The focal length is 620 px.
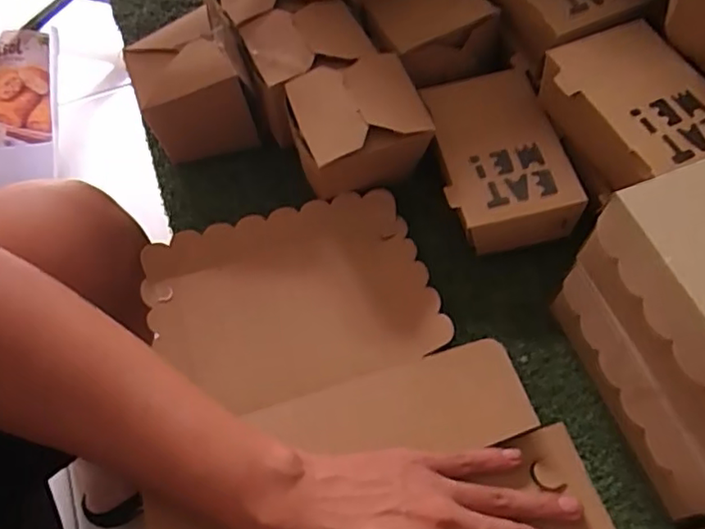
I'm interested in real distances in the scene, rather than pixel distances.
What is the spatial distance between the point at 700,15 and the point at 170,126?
1.333ft

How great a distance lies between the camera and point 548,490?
0.42 metres

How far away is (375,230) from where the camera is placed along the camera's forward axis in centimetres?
51.3

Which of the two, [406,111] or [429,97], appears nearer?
[406,111]

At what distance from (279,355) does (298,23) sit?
10.97 inches

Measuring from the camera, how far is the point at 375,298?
48.9 centimetres

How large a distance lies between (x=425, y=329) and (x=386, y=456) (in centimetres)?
10.6

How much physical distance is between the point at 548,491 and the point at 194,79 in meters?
0.39

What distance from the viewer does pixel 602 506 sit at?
42.8cm

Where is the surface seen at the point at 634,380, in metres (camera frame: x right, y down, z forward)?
(0.175, 0.072, 0.397)

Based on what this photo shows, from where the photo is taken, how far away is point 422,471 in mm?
401

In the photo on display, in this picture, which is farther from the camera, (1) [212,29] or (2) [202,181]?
(2) [202,181]

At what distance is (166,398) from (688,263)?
29.8 cm

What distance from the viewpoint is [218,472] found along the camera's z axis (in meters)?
0.36

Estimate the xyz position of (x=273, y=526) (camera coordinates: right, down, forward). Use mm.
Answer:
(-46, 150, 357)

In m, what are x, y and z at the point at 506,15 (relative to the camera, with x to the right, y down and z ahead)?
(0.129, -0.210, 0.526)

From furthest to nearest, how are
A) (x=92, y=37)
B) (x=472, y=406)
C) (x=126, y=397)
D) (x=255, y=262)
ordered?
1. (x=92, y=37)
2. (x=255, y=262)
3. (x=472, y=406)
4. (x=126, y=397)

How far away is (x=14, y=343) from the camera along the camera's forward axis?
33.5 centimetres

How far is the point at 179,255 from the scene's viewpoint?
48.9cm

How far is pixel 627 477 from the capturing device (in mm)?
437

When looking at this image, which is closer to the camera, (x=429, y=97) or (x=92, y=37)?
(x=429, y=97)

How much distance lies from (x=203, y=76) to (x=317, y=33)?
105 millimetres

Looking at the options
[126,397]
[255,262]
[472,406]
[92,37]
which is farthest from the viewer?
[92,37]
